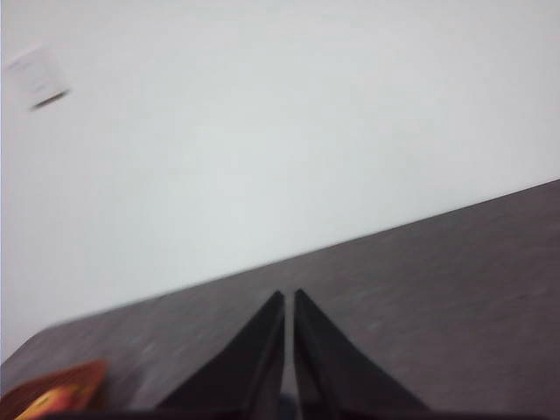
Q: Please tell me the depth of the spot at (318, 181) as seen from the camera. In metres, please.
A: The spot at (318, 181) is at a depth of 0.769 m.
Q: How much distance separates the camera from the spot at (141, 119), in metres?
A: By my estimate, the spot at (141, 119) is 0.768 m from the camera.
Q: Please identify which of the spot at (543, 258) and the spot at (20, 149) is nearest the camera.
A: Looking at the spot at (543, 258) and the spot at (20, 149), the camera sits closer to the spot at (543, 258).
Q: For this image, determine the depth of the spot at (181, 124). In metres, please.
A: The distance from the camera to the spot at (181, 124) comes out to 0.763 m.
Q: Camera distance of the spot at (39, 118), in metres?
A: In camera coordinates, the spot at (39, 118) has a depth of 0.787 m.
